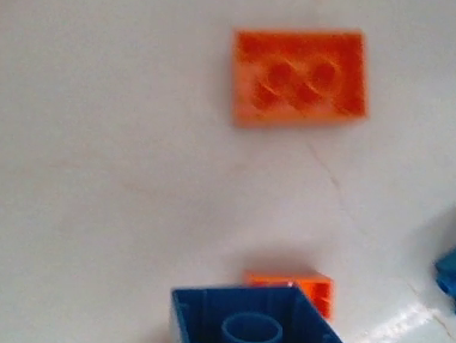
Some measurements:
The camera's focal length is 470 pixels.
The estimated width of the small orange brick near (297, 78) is 3.3 centimeters.
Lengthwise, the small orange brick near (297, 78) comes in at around 4.7 centimeters.
